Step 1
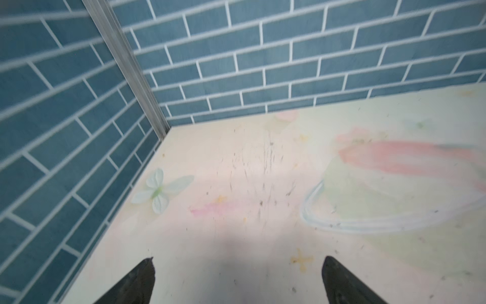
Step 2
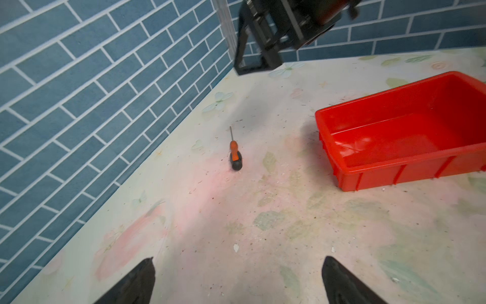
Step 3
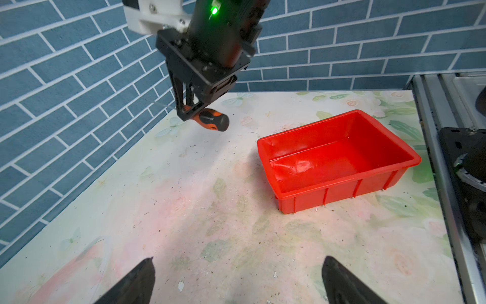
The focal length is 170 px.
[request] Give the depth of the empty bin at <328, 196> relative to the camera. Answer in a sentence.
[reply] The range from the camera to the empty bin at <328, 196> is 25.2cm.
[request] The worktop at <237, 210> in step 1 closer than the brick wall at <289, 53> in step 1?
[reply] Yes.
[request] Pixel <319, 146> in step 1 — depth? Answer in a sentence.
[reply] The range from the camera to pixel <319, 146> in step 1 is 30.7cm.
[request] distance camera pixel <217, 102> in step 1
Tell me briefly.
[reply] The camera is separated from pixel <217, 102> in step 1 by 46.0cm.
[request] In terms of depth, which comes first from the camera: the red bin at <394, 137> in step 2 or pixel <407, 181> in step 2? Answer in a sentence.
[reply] Between the red bin at <394, 137> in step 2 and pixel <407, 181> in step 2, the one more in the foreground is pixel <407, 181> in step 2.
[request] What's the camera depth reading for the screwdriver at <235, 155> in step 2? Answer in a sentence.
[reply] The screwdriver at <235, 155> in step 2 is at a depth of 36.1cm.
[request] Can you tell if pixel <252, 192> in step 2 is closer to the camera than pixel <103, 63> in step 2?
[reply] Yes.
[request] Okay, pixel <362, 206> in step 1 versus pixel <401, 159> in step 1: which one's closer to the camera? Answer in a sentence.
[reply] Depth-wise, of pixel <362, 206> in step 1 and pixel <401, 159> in step 1, the nearer is pixel <362, 206> in step 1.
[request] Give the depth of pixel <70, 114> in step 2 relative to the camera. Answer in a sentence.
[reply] Looking through the camera, pixel <70, 114> in step 2 is about 40.0cm away.
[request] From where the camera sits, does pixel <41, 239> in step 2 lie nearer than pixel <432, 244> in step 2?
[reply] No.
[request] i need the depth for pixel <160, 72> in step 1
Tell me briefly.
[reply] Measured from the camera, pixel <160, 72> in step 1 is 42.3cm away.
